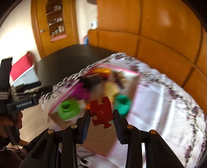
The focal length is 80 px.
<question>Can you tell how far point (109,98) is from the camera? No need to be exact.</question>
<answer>20 cm</answer>
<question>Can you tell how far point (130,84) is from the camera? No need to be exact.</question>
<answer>27 cm</answer>
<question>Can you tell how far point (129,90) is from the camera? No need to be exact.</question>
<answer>26 cm</answer>
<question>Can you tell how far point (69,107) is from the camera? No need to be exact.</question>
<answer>18 cm</answer>
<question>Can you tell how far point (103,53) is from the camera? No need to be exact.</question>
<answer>51 cm</answer>
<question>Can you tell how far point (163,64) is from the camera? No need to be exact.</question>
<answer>34 cm</answer>
